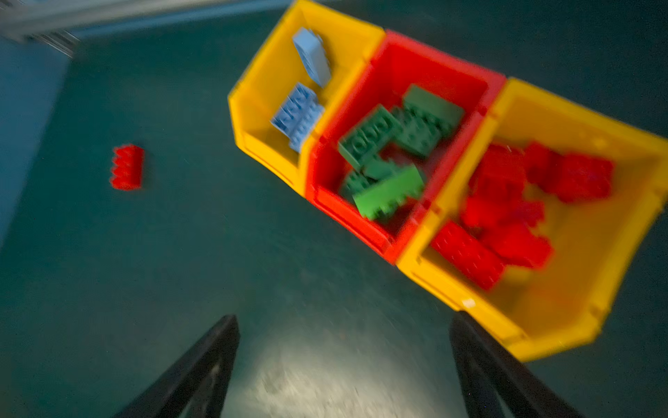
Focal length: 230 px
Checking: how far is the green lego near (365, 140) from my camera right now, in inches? Approx. 9.7 in
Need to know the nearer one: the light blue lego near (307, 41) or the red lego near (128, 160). The light blue lego
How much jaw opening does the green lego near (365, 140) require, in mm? Approx. 35 mm
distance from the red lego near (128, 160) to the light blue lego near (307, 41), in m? Approx. 0.329 m
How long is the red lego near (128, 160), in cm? Approx. 6.9 cm
